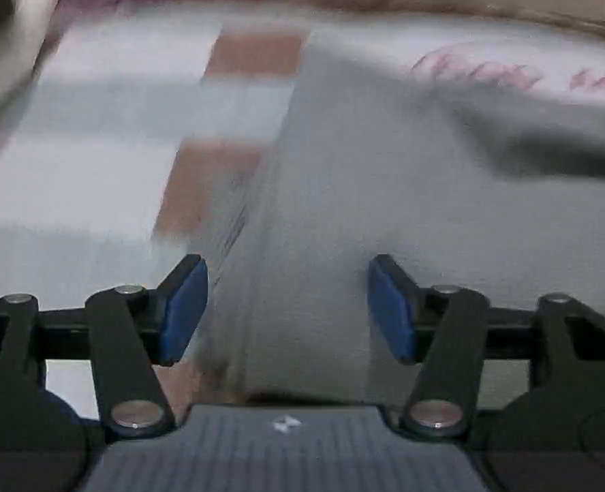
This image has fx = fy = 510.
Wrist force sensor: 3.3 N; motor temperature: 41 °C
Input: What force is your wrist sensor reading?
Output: 3.3 N
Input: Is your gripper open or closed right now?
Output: My gripper is open.
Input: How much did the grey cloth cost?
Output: The photo can't show that.
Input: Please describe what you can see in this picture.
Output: A gripper with blue-padded fingers is held over a grey cloth lying on a checked fabric in white, grey and reddish brown.
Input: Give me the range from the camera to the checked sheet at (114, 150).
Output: ~29.0 cm.
